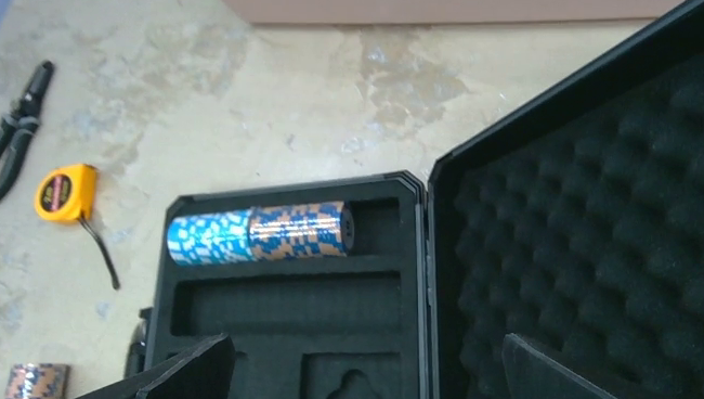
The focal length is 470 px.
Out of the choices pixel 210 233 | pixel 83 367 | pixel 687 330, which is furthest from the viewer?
pixel 83 367

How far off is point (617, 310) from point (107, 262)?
431mm

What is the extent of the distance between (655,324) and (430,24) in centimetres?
32.2

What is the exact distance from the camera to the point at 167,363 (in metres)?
0.109

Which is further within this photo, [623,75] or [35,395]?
[35,395]

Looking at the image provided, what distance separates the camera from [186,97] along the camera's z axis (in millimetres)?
491

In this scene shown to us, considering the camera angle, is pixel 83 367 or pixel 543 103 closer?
pixel 543 103

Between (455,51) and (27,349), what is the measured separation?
48.2 centimetres

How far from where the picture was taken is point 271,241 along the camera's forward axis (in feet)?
1.071

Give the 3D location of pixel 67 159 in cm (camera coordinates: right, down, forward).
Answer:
(-30.4, -4.2, 51.8)

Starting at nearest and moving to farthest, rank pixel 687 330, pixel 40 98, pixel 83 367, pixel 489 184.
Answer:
1. pixel 687 330
2. pixel 489 184
3. pixel 83 367
4. pixel 40 98

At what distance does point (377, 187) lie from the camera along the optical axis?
0.329 metres

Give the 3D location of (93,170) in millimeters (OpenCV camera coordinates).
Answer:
(-262, -28, 491)

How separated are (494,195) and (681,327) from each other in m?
0.127

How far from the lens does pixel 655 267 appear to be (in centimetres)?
18.2

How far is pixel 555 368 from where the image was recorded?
10.3cm

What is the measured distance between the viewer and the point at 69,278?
46.3 centimetres

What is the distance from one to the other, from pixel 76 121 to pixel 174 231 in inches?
10.73

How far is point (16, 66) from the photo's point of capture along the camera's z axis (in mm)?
602

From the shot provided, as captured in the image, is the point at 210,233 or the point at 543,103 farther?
the point at 210,233

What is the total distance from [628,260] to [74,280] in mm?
473

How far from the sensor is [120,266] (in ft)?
1.468

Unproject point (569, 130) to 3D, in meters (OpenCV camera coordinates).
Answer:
(0.110, -0.035, 0.234)
